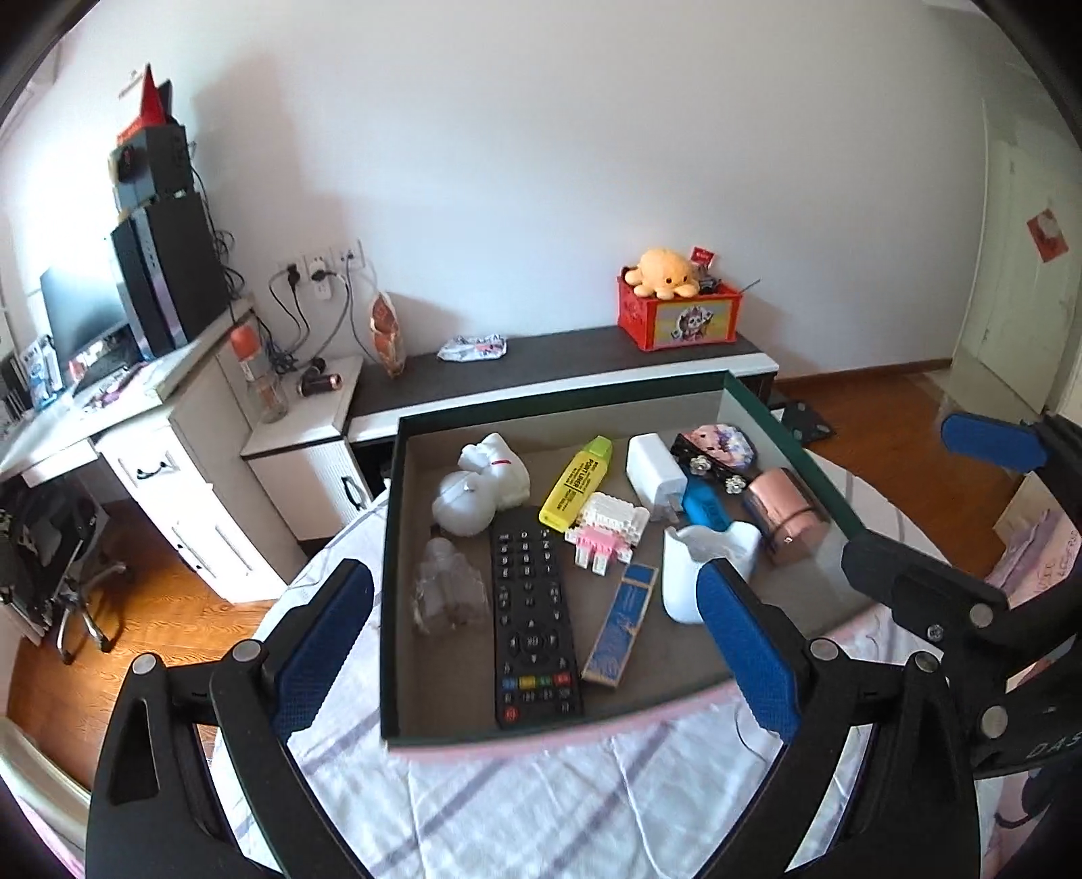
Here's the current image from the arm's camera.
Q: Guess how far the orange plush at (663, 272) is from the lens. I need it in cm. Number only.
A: 100.6
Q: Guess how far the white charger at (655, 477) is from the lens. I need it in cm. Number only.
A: 26.4
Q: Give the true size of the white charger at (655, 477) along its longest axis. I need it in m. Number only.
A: 0.063
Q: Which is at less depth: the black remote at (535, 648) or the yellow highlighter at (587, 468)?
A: black remote
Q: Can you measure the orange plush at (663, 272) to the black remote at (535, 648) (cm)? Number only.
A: 104.3
